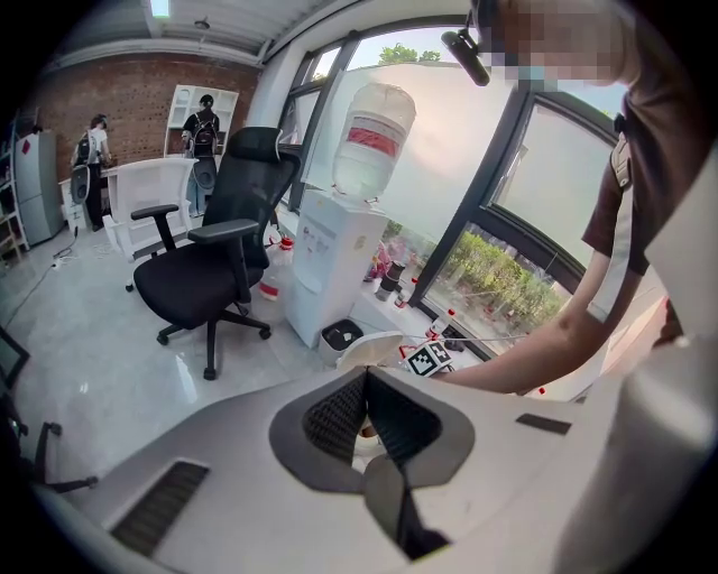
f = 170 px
**Question:** What's the range from the camera to pixel [255, 427]?
**Answer:** ~1.7 inches.

**Question:** distance from camera to pixel [315, 354]?
**Answer:** ~38.2 inches.

**Question:** What's the range from the camera to pixel [256, 379]?
**Answer:** ~28.5 inches.

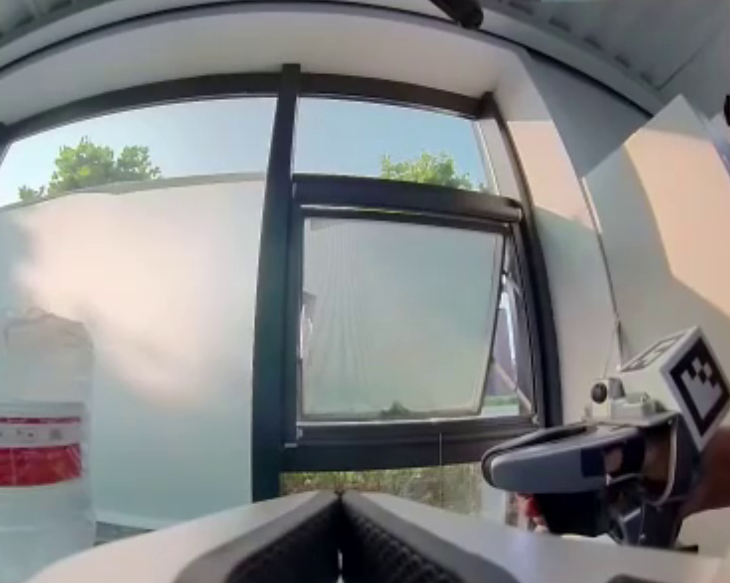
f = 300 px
**Question:** What's the range from the camera to pixel [416, 271]?
**Answer:** ~45.7 inches.

**Question:** distance from camera to pixel [301, 142]?
**Answer:** ~48.0 inches.

**Question:** What's the range from the camera to pixel [307, 213]?
**Answer:** ~41.9 inches.

